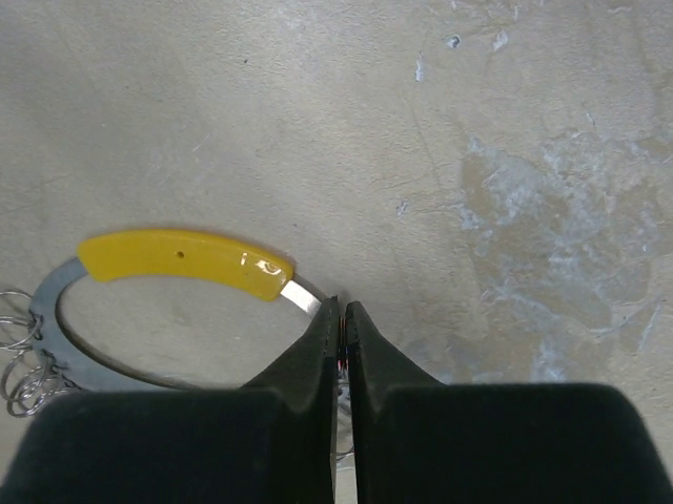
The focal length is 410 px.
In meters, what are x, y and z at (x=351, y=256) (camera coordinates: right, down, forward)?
(0.003, 0.000, 0.151)

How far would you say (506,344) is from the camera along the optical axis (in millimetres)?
157

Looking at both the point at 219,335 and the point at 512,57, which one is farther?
the point at 219,335

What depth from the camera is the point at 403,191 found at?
14.2 centimetres

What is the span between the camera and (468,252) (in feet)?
0.480

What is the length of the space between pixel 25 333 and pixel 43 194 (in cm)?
6.5

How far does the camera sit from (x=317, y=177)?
143mm

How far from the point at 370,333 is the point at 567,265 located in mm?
86

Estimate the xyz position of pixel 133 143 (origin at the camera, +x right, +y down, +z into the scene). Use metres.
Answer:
(-0.074, -0.040, 0.144)

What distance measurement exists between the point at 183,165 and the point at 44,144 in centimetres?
5.2

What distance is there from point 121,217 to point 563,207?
158 millimetres

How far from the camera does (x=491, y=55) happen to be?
0.126 metres

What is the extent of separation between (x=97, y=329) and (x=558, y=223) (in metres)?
0.184

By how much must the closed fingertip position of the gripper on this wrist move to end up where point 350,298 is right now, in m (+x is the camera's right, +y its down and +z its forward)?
(0.004, 0.000, 0.006)

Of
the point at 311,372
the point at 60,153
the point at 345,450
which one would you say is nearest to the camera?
the point at 311,372

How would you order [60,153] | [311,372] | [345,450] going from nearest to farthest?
[311,372] → [60,153] → [345,450]

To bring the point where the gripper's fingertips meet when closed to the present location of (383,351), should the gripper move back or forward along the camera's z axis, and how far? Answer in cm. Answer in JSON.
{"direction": "back", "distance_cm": 5.9}

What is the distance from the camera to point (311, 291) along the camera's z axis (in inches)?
6.16

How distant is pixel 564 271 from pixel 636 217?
0.029m

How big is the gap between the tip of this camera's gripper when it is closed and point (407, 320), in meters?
0.028

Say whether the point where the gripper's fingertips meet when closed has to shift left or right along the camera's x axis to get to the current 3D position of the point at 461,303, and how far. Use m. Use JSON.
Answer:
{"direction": "right", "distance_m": 0.045}

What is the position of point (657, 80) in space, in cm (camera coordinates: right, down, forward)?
(9.6, -5.4, 12.4)

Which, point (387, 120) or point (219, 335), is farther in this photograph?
point (219, 335)

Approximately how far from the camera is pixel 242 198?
147mm

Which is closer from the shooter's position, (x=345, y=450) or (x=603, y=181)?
(x=603, y=181)

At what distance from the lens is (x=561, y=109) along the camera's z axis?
12.9 centimetres

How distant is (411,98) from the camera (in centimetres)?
13.2
